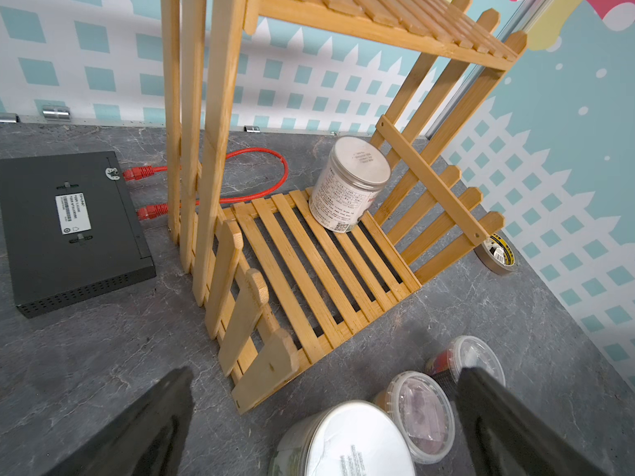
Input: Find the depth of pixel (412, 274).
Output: 42.3 centimeters
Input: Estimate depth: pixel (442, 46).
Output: 18.5 centimeters
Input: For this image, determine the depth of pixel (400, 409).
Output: 26.1 centimeters
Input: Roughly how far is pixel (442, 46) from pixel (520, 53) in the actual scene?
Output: 14.0 centimeters
